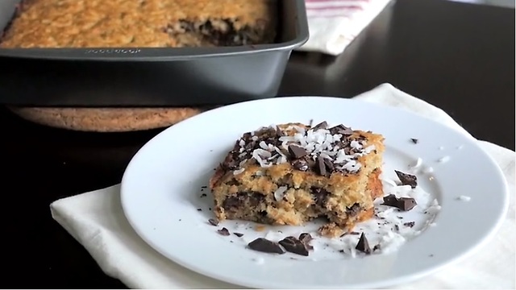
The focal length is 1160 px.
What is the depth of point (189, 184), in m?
0.599
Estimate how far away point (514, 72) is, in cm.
77.3
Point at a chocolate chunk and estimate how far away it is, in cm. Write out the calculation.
Position in the image: (266, 246)
Opposite edges: (248, 243), (285, 250)
Apparent span = sqrt((285 - 248)^2 + (250 - 243)^2) = 38 px
Physical span ≈ 1.7 cm
Distance from the camera = focal length * physical span / apparent span = 1160 * 1.7 / 38 = 51.9 cm
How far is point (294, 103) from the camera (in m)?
0.667
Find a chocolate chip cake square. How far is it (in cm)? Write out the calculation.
Position in the image: (300, 176)
Opposite edges: (210, 183), (380, 170)
Apparent span = sqrt((380 - 210)^2 + (183 - 170)^2) = 170 px
Physical span ≈ 8.5 cm
Distance from the camera = focal length * physical span / apparent span = 1160 * 8.5 / 170 = 58.0 cm
